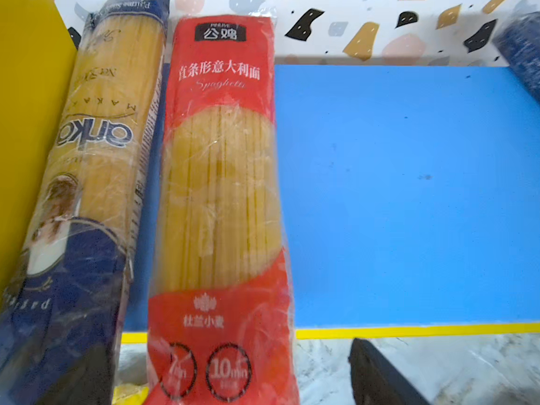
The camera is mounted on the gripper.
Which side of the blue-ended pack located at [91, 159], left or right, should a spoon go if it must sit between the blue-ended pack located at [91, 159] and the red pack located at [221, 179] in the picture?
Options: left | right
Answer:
right
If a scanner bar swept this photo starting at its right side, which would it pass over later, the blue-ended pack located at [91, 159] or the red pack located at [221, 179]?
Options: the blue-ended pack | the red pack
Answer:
the blue-ended pack
